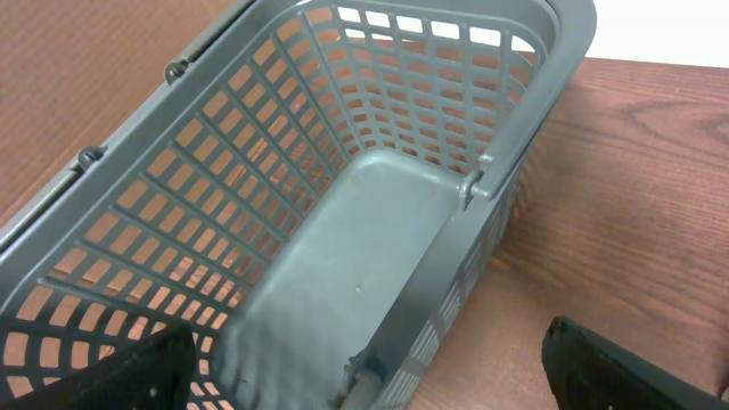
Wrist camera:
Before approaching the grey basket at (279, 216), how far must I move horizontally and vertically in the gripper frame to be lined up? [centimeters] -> Left: 10.8 centimetres, then down: 14.0 centimetres
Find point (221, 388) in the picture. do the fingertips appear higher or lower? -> Higher
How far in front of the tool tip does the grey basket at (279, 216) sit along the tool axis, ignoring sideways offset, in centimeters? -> 33.0 centimetres
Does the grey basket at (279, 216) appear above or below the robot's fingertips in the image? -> Above
